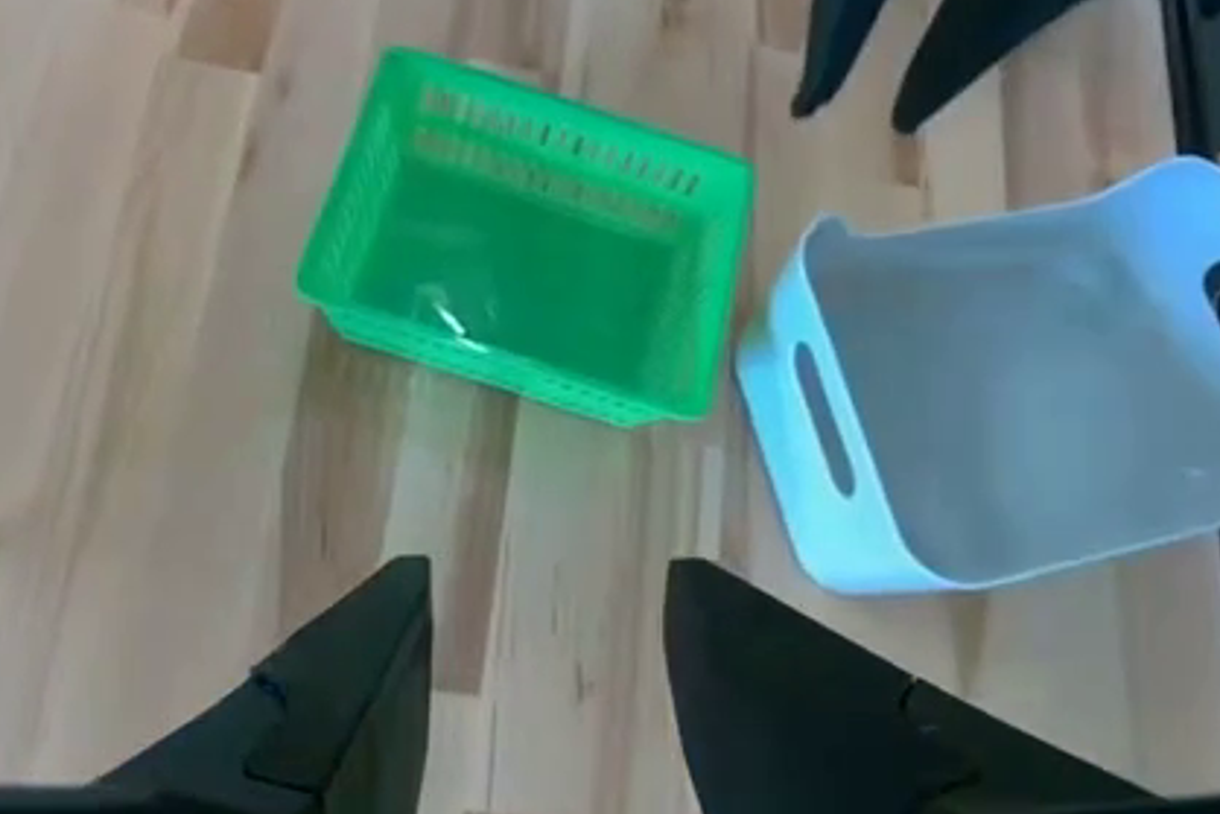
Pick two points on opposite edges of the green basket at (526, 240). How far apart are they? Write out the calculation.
Physical size ≈ 15.5 cm
Edge pixels: (336, 179), (729, 310)
Apparent size = √((729 − 336)² + (310 − 179)²) = 414 px
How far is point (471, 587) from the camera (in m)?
0.368
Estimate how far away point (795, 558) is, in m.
0.389
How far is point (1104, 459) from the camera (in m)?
0.418
